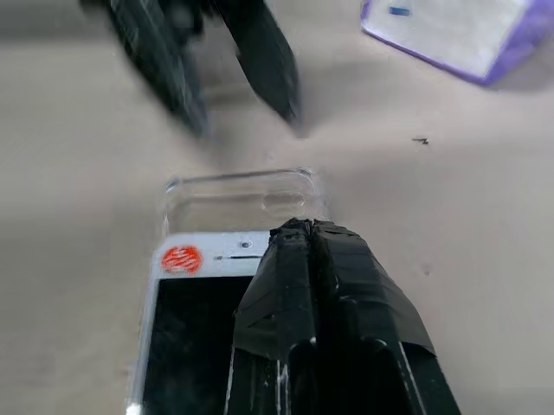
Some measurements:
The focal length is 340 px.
Find the real distance, not the image one, between the red sticker at 179,258 and the white smartphone at 202,272. Measure in millimetres. Answer in JSON.

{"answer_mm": 9}

What's the camera depth reading for the red sticker (millimetres)? Answer in JSON.

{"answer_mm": 111}

From the camera, how far is the white smartphone (millimetres)? Answer in JSON.

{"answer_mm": 108}

